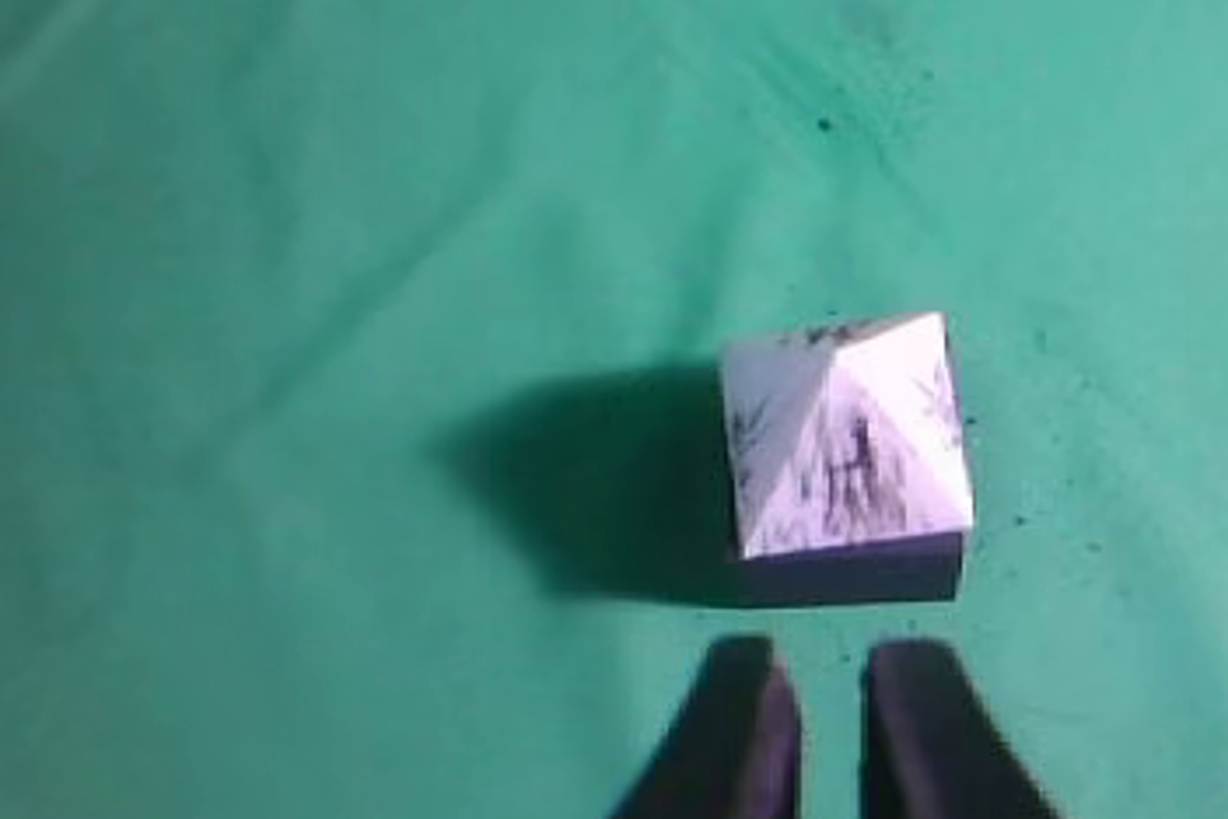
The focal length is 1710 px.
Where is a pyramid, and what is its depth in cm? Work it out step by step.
Position in the image: (848, 467)
Opposite edges: (731, 475), (964, 451)
Span in pixels = sqrt((964 - 731)**2 + (475 - 451)**2) = 234 px
True span ~ 5.9 cm
Depth = focal length * true span / span in pixels = 1710 * 5.9 / 234 = 43.1 cm
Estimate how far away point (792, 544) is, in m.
0.431
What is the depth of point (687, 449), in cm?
50.3
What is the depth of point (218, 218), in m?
0.541
